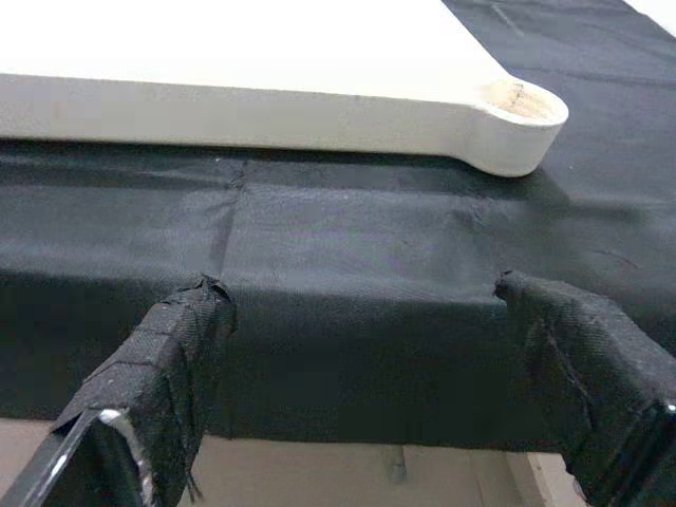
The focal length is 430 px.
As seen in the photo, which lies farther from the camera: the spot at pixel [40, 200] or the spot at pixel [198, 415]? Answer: the spot at pixel [40, 200]
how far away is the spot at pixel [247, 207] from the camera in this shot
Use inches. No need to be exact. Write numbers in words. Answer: eight inches
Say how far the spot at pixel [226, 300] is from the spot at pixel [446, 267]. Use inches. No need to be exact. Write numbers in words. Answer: five inches
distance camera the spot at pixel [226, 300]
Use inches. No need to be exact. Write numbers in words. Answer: four inches
